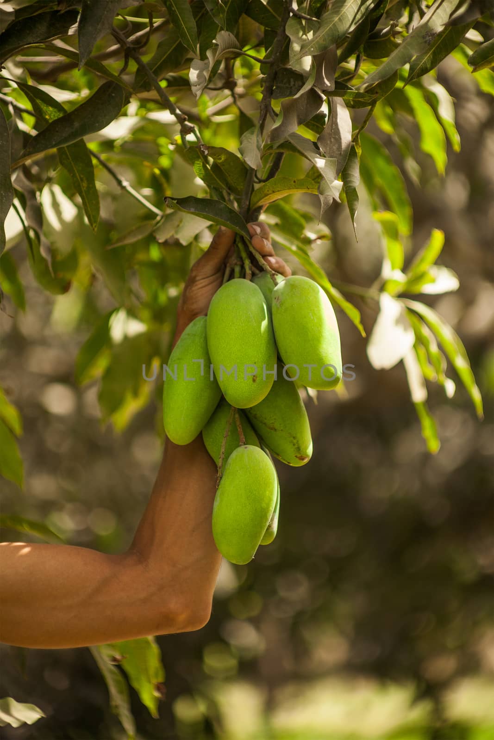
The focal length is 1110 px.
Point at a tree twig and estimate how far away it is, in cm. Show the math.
Pixel: (224, 445)
Endpoints: (216, 487), (232, 406)
Apparent size = √((232 - 216)² + (487 - 406)²) = 83 px
True size ≈ 8.0 cm
Distance from the camera = focal length · true size / apparent size = 1110 · 8.0 / 83 = 107.0 cm
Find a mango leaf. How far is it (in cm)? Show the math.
Pixel: (68, 154)
Endpoints: (33, 86), (96, 226)
Apparent size = √((96 - 33)² + (226 - 86)²) = 154 px
True size ≈ 16.6 cm
Distance from the camera = focal length · true size / apparent size = 1110 · 16.6 / 154 = 119.6 cm
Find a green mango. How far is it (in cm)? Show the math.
Pixel: (241, 342)
Endpoints: (235, 280), (247, 405)
Apparent size = √((247 - 235)² + (405 - 280)²) = 126 px
True size ≈ 11.7 cm
Distance from the camera = focal length · true size / apparent size = 1110 · 11.7 / 126 = 103.1 cm
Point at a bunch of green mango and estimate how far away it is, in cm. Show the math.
Pixel: (252, 394)
Endpoints: (227, 558), (272, 274)
Apparent size = √((272 - 227)² + (558 - 274)²) = 288 px
True size ≈ 26.9 cm
Distance from the camera = focal length · true size / apparent size = 1110 · 26.9 / 288 = 103.7 cm
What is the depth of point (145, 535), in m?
1.175
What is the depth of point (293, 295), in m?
1.030
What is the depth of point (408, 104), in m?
1.416
